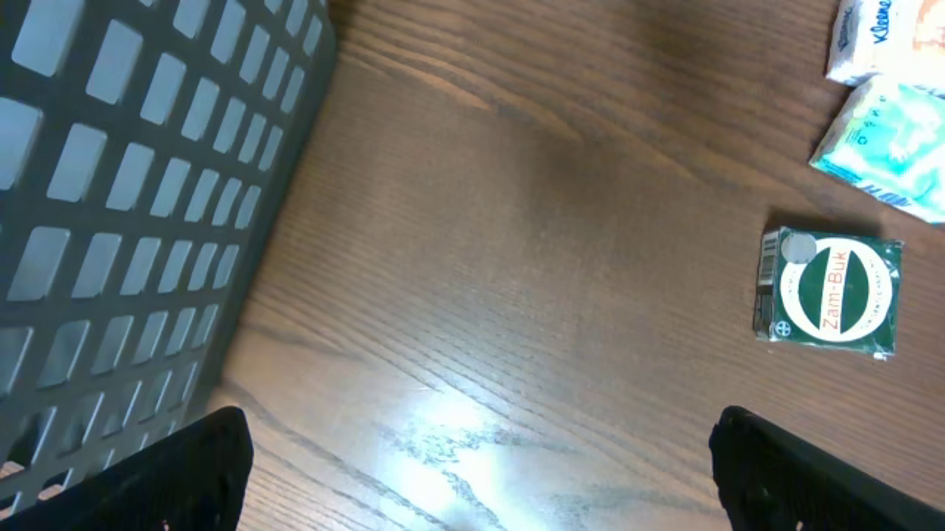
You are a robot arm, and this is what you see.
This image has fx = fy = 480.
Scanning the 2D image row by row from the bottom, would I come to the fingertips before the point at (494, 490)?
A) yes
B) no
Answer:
B
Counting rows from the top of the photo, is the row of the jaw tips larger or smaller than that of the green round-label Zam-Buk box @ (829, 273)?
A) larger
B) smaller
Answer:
A
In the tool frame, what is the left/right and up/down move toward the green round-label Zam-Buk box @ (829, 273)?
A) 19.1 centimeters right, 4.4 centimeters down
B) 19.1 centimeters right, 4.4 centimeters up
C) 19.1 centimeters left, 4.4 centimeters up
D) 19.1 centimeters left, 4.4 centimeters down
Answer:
A
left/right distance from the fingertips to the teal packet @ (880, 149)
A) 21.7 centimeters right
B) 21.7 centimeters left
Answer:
A
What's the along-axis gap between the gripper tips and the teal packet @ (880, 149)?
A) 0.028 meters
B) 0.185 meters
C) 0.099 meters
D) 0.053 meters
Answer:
B
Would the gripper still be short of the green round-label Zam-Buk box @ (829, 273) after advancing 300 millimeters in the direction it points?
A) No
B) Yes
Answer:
A
